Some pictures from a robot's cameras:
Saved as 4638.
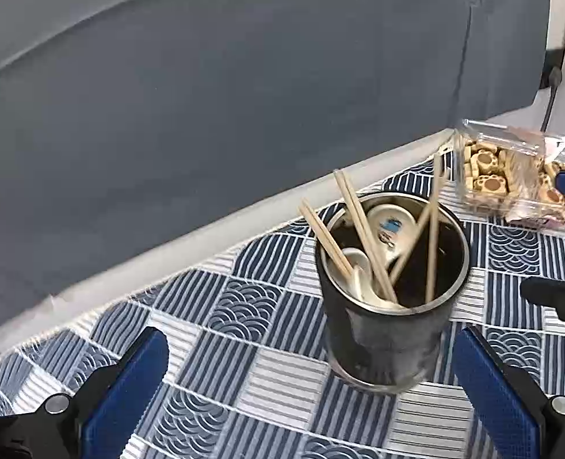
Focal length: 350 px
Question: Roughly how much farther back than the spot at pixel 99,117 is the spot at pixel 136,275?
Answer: about 14.4 cm

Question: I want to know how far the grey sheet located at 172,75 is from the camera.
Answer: about 31.8 cm

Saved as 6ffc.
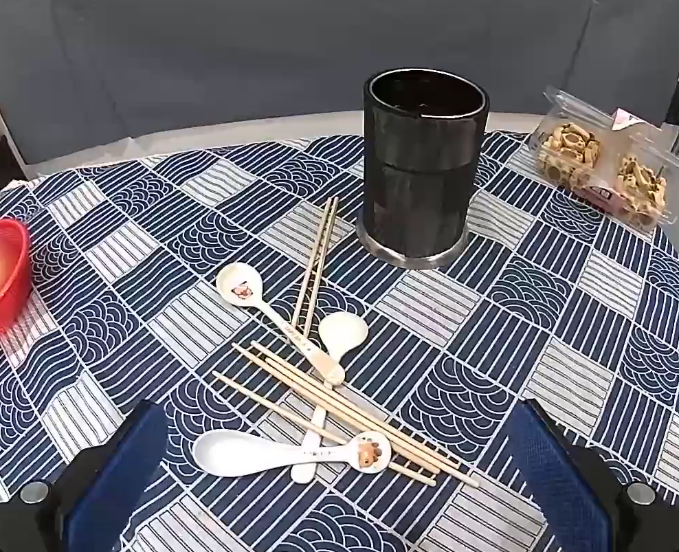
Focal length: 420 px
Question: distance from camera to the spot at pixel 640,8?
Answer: about 39.9 cm

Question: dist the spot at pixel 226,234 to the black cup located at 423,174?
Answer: about 23.6 cm

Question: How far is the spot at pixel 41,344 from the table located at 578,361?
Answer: about 54.5 cm

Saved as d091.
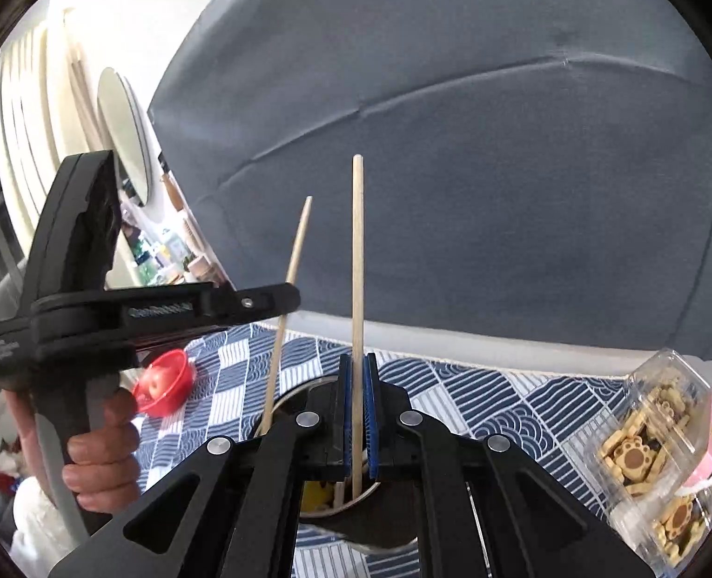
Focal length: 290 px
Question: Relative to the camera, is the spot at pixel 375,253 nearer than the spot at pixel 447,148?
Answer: nope

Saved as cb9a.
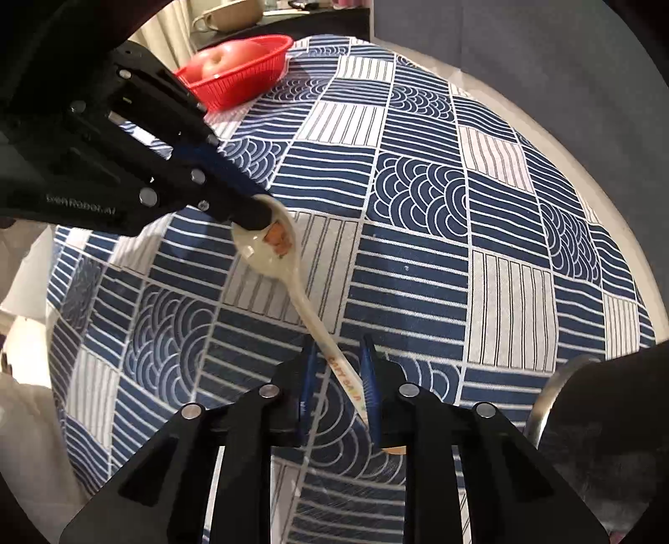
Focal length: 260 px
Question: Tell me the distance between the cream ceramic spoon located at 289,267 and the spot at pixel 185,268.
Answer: about 8.2 cm

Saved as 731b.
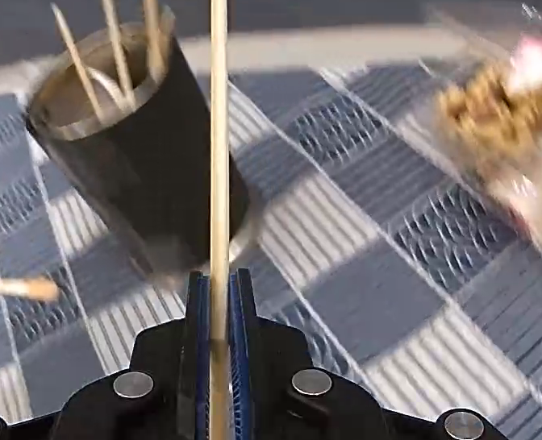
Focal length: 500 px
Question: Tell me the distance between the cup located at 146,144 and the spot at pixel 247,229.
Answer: about 13.0 cm

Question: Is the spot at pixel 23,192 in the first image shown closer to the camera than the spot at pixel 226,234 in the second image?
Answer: yep

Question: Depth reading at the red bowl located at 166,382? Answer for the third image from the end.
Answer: about 43.6 cm

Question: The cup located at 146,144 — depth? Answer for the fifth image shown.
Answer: about 26.7 cm

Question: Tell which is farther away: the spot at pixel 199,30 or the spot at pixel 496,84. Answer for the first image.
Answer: the spot at pixel 496,84

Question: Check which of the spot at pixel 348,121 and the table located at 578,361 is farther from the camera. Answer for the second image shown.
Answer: the spot at pixel 348,121

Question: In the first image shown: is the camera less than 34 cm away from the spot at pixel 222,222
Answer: nope

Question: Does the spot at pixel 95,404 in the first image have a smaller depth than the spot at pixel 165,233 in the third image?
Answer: yep

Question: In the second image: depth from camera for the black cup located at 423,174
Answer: about 32.2 cm

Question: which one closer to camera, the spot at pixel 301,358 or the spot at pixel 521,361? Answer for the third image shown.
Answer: the spot at pixel 521,361

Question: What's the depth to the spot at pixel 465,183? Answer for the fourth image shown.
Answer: about 17.0 cm

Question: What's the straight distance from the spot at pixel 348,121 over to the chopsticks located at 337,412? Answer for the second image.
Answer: about 42.4 cm

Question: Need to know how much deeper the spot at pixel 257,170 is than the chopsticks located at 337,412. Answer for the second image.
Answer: about 19.9 cm

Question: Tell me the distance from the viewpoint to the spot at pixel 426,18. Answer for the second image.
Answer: about 46.4 cm

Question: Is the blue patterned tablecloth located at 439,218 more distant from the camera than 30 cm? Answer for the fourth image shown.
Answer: nope

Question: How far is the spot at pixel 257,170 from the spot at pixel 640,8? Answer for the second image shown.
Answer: about 60.6 cm

